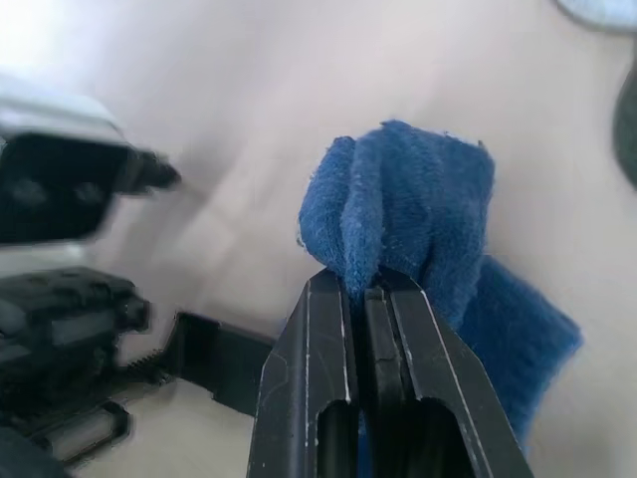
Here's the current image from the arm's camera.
Seen from the camera, the surface at (38, 160) lies at a depth of 108 millimetres.
The straight-line distance between the surface at (271, 164) and the surface at (582, 35) is 139 millimetres.
From the lens, the surface at (271, 164) is about 188 millimetres away.
The distance of the surface at (94, 328) from the surface at (181, 206) is about 86 millimetres.
